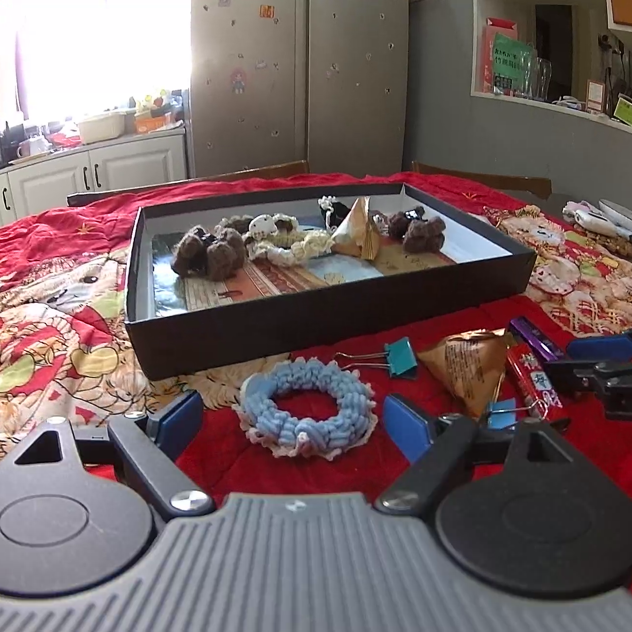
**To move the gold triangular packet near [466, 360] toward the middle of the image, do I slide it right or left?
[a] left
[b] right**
a

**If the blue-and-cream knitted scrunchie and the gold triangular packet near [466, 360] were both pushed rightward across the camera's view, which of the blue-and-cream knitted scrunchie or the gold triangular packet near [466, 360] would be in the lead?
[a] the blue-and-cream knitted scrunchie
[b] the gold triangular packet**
b

